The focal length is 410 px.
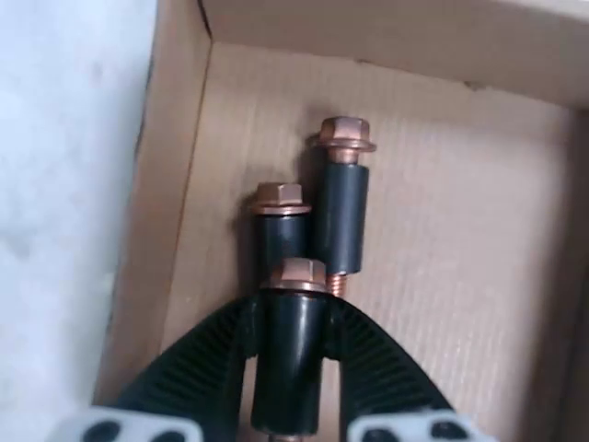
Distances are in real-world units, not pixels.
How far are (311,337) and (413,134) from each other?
0.269ft

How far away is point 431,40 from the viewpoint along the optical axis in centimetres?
13.1

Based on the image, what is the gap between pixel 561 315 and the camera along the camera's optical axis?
0.160m

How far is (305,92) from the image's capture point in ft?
0.479

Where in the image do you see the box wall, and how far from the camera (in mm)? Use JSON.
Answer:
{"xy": [166, 184], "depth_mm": 124}

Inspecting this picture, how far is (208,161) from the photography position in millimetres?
145

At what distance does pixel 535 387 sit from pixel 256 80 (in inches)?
6.14

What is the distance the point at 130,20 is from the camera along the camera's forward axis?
0.140 meters

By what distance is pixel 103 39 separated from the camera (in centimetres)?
14.0

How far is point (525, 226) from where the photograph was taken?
0.157 meters

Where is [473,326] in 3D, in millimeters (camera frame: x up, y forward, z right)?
(-40, 157, 64)

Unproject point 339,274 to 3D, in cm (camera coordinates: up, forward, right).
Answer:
(-1.8, 13.9, 1.2)

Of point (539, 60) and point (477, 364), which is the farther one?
point (477, 364)

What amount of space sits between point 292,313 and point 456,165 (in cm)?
8.4

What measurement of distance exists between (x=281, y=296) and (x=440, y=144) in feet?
0.273

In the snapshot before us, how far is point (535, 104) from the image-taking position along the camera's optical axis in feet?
0.510

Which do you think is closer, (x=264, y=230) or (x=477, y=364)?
(x=264, y=230)
